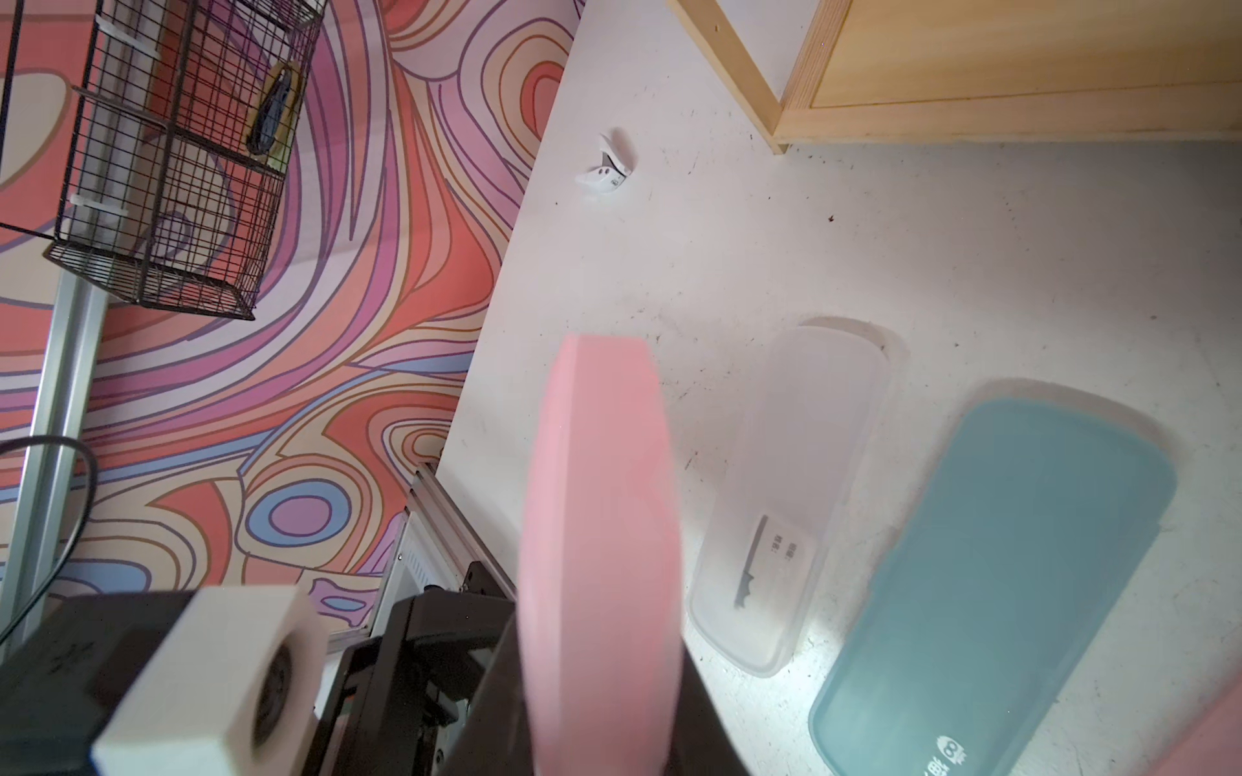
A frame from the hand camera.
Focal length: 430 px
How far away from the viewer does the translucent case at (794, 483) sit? Around 29.6cm.
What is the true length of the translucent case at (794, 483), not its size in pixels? Around 21.8cm.
